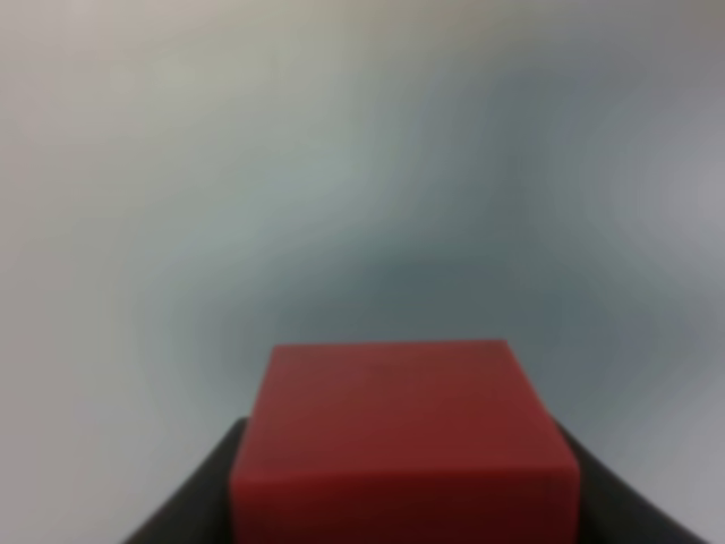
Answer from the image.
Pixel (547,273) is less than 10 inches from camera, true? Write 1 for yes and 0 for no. 1
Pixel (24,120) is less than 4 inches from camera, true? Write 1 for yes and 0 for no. 0
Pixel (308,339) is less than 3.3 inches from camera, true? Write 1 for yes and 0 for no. 0
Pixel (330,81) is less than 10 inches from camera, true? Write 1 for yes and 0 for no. 1
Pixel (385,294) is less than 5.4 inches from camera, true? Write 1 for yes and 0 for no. 0
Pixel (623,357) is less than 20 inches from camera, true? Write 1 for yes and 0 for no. 1
